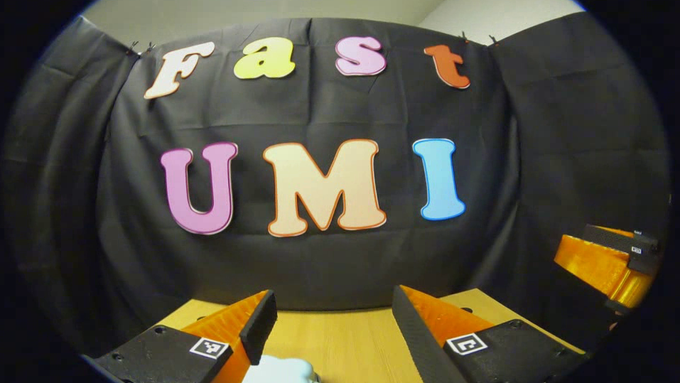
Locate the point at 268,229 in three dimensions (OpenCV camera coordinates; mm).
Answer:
(-208, 128, 636)

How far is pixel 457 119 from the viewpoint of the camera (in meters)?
0.72

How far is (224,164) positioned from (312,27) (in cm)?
71.6

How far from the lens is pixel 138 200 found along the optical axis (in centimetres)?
59.9

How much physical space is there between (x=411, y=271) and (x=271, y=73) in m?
0.90

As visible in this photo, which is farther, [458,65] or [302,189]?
[458,65]

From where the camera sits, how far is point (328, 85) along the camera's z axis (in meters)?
0.68

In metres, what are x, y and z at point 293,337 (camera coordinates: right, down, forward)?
(-0.132, 0.479, 0.522)

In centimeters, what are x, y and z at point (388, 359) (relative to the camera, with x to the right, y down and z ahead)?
(12.4, 46.7, 40.4)

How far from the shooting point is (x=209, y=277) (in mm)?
637

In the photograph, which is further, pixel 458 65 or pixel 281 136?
pixel 458 65

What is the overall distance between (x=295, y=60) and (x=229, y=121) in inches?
13.36

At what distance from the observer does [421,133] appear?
0.70m

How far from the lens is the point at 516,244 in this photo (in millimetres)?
668

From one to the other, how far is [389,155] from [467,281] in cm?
60.5

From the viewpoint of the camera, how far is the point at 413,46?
725 mm

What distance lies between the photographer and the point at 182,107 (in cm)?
61.6

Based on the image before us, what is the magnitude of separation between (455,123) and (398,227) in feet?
1.54

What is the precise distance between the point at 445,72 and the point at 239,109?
2.626 feet

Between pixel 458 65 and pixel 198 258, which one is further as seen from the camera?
pixel 458 65

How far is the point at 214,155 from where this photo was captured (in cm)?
60.9
